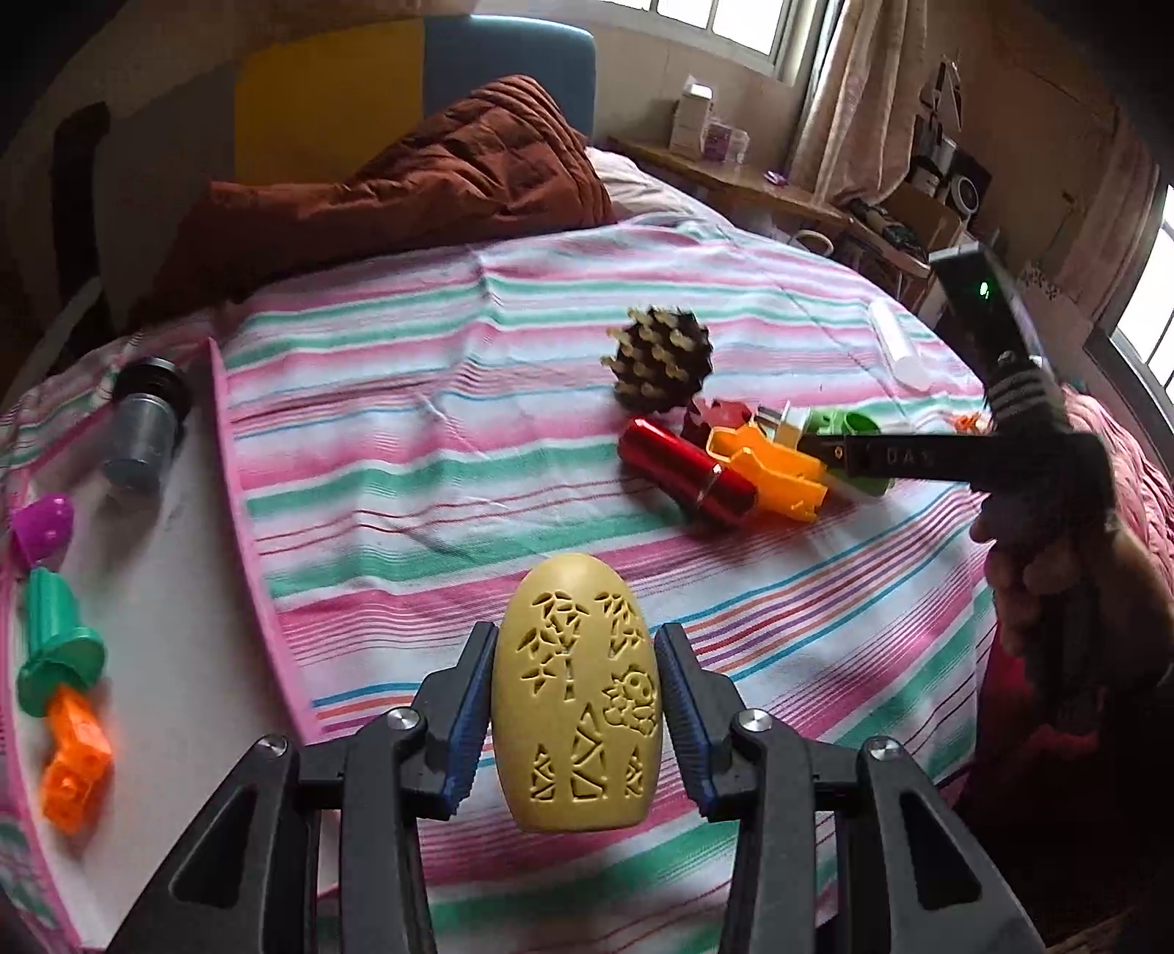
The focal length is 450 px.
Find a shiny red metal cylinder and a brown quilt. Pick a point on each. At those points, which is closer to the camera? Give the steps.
Shiny red metal cylinder: pixel (706, 488), depth ≈ 19.8 cm
Brown quilt: pixel (499, 164), depth ≈ 37.8 cm
Compare the depths: 19.8 < 37.8
Closer to the camera: shiny red metal cylinder
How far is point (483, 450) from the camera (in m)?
0.214
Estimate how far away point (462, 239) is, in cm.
35.4
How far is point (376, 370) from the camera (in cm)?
23.9
